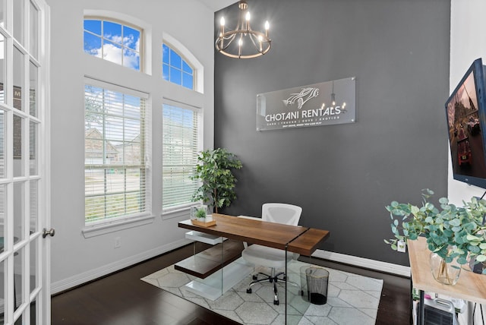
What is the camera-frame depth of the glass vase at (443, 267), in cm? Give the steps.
Opposite edges: (437, 253), (437, 281)
Physical span across the line of sight ≈ 12.4 cm
Span in pixels = 281 - 253 = 28 px
Focal length ≈ 250 px
Depth = focal length * physical span / span in pixels = 250 * 12.4 / 28 = 110.7 cm
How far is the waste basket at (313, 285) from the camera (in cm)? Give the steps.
Opposite edges: (315, 266), (315, 304)
Physical span across the line of sight ≈ 37.2 cm
Span in pixels = 304 - 266 = 38 px
Depth = focal length * physical span / span in pixels = 250 * 37.2 / 38 = 244.7 cm
